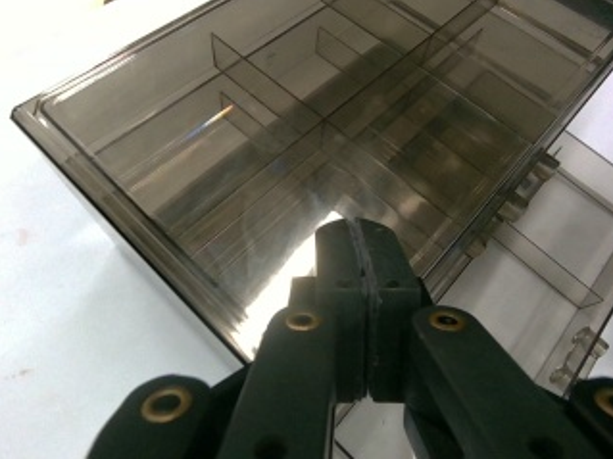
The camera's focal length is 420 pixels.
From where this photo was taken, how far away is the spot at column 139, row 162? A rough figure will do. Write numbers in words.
one hundred ninety-three millimetres
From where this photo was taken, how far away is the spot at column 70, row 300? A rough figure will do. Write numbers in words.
two hundred six millimetres
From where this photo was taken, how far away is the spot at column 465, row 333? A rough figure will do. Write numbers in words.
sixty-seven millimetres
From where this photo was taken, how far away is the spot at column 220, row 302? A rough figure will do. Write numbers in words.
one hundred ten millimetres
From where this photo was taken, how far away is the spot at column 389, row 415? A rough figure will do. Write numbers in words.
one hundred ninety-six millimetres
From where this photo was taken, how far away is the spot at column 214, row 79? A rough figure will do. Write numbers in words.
one hundred ninety-five millimetres
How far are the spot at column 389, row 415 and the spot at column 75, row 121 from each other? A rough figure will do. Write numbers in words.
one hundred eighty-one millimetres
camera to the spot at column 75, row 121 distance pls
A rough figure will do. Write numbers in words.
one hundred forty-five millimetres
